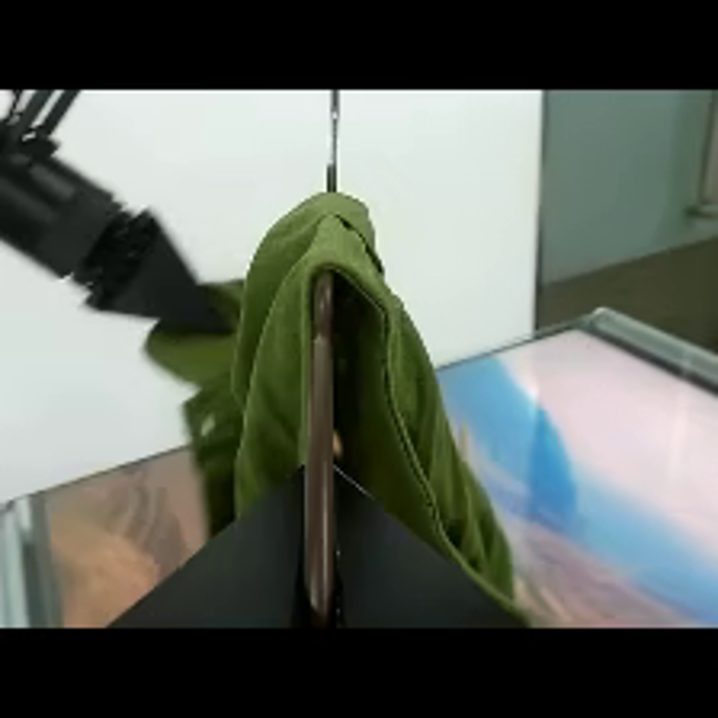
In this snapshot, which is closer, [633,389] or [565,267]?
[633,389]

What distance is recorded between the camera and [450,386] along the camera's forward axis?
3.829ft

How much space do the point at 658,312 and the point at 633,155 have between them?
485 mm

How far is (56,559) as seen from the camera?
0.888 m

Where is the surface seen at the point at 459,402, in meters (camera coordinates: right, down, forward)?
(0.226, 0.008, 1.119)

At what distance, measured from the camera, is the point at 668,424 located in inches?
39.33

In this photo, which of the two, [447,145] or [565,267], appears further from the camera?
[565,267]

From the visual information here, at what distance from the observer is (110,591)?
825mm

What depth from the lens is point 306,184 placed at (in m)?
1.034

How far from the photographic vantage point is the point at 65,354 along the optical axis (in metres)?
0.995

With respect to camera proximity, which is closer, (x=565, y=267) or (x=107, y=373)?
(x=107, y=373)

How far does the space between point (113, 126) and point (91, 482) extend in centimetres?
47.4

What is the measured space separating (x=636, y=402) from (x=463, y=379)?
0.257 m

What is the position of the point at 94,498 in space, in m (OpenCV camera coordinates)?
(-0.293, 0.137, 0.996)

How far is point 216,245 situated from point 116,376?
231 millimetres

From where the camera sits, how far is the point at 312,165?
1.026m

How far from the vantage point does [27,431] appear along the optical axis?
101.7 centimetres

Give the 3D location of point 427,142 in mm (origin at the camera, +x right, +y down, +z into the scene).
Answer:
(172, -377, 1089)

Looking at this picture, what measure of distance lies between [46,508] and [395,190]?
2.212 feet

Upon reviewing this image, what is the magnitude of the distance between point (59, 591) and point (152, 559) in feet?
0.352

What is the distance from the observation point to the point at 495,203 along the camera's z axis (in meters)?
1.182
